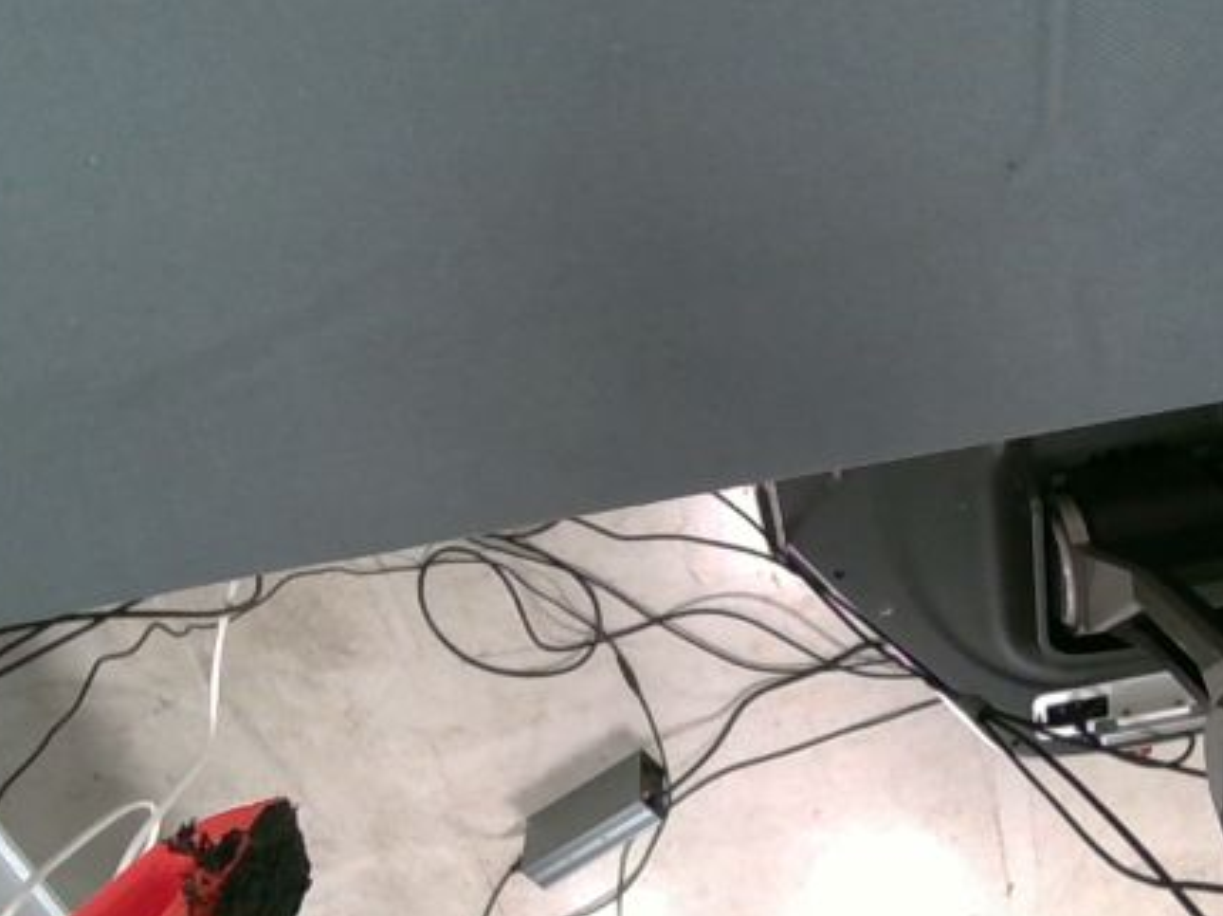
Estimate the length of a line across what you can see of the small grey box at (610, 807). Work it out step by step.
Actual span: about 24.4 cm
Endpoints: (524, 857), (665, 776)
Span in the image = sqrt((665 - 524)^2 + (857 - 776)^2) = 163 px
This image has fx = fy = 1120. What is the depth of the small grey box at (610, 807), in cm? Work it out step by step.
Distance from the camera = focal length * actual span / span in the image = 1120 * 24.4 / 163 = 167.7 cm
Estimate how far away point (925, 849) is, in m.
1.722
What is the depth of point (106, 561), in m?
0.285
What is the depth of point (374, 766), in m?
1.567
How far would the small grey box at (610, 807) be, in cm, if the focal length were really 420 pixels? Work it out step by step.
Distance from the camera = focal length * actual span / span in the image = 420 * 24.4 / 163 = 62.9 cm
